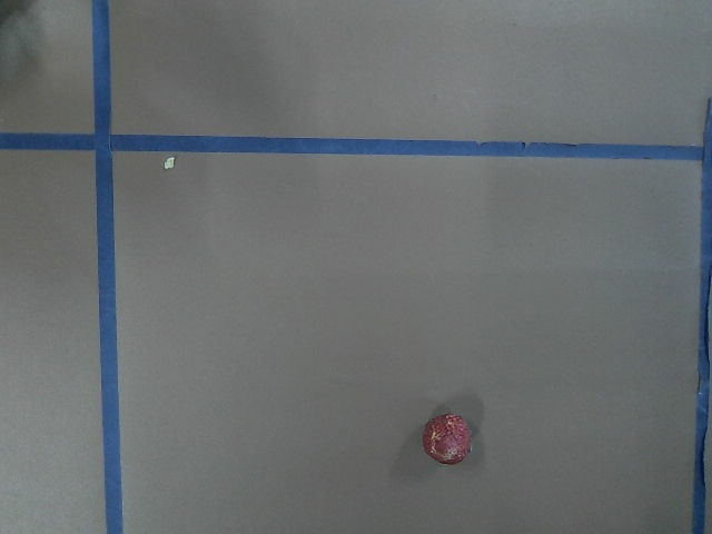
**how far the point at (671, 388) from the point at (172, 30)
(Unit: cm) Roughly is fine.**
About 41 centimetres.

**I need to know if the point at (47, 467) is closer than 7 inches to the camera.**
no

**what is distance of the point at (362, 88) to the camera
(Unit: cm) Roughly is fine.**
33 centimetres.

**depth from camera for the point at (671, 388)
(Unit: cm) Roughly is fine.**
Around 36 centimetres.

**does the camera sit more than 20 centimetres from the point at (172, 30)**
yes

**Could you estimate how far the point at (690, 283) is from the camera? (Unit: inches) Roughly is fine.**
Around 14 inches.

